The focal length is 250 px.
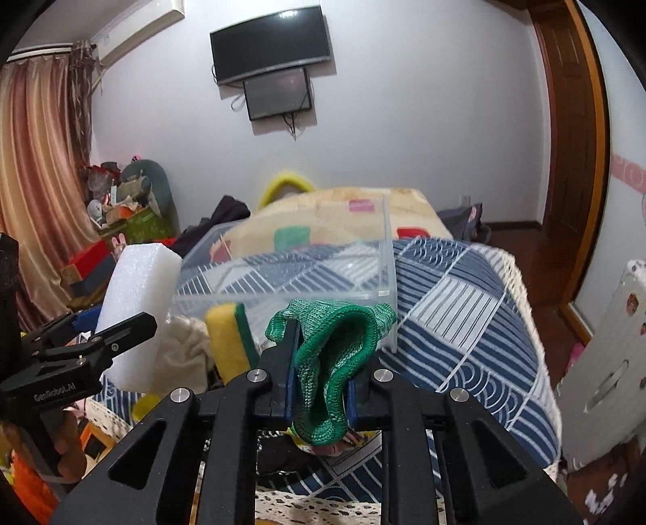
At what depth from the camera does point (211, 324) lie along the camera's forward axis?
0.181 meters

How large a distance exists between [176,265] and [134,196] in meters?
1.768

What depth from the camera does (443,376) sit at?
0.174 meters

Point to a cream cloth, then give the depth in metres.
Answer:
[186,347], 0.213 metres

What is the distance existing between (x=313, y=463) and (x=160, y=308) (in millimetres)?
155

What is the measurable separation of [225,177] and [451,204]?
160.4 cm

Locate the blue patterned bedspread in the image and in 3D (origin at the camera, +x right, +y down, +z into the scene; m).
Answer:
[464,307], at (0.146, 0.038, 0.212)

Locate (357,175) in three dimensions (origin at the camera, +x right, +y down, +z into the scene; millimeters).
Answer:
(272, -601, 1523)

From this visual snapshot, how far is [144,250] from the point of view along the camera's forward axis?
6.26 inches

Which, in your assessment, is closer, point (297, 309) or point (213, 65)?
point (297, 309)

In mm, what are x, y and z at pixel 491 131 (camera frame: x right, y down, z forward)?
(1237, -962, 1229)

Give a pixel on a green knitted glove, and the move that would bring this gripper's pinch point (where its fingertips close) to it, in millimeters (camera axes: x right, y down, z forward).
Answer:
[335, 355], offset (6, -4, -41)

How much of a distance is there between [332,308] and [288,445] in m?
0.122

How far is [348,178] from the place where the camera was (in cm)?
153.5

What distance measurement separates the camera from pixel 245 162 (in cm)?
150.2

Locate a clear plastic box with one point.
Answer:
(384, 263)

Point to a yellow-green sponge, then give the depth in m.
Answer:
[230,339], 0.180 m

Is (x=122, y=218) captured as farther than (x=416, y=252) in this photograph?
Yes

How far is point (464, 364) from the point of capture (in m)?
0.175

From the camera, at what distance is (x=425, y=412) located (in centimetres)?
6.3

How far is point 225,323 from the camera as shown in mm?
180

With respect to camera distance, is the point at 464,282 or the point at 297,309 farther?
the point at 464,282
